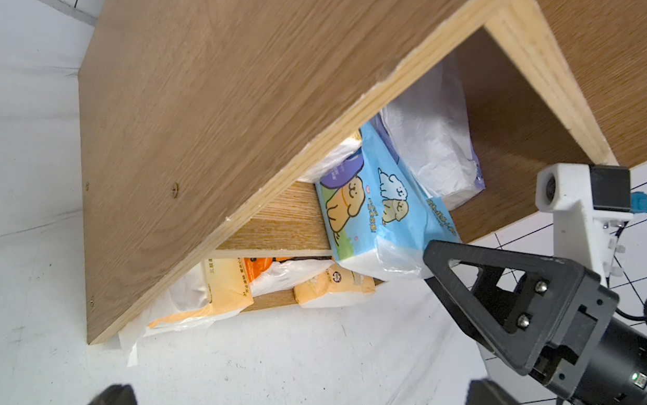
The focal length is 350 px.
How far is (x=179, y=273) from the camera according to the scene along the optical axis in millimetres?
175

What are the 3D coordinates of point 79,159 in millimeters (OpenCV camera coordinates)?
(-229, -38, 306)

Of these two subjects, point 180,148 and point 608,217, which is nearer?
point 180,148

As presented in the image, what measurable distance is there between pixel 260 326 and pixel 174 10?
0.291m

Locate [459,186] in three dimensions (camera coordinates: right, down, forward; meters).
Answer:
(0.109, -0.012, 0.300)

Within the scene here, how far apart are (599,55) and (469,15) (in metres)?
0.339

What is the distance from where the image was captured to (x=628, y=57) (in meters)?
0.327

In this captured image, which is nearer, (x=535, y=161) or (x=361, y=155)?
(x=361, y=155)

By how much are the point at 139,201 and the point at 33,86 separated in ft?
0.697

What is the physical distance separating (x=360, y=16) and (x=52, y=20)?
40.8cm

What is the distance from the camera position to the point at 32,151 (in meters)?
0.277

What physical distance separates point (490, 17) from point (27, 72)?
39.3cm

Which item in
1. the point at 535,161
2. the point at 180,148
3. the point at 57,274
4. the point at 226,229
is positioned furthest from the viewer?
the point at 535,161

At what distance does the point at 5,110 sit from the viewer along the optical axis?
0.902ft

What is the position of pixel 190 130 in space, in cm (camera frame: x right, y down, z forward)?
(-6.7, -3.4, 16.9)

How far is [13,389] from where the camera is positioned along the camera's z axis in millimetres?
211

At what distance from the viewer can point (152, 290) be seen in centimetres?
18.6

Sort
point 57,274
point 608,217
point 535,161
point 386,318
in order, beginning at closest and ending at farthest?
point 608,217 → point 57,274 → point 535,161 → point 386,318

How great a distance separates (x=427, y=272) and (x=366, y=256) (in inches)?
2.00

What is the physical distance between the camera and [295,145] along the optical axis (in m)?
0.117

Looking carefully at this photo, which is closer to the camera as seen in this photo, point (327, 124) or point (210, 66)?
point (327, 124)

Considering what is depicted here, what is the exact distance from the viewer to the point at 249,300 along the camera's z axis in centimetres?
29.4

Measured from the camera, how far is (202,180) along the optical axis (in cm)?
15.6
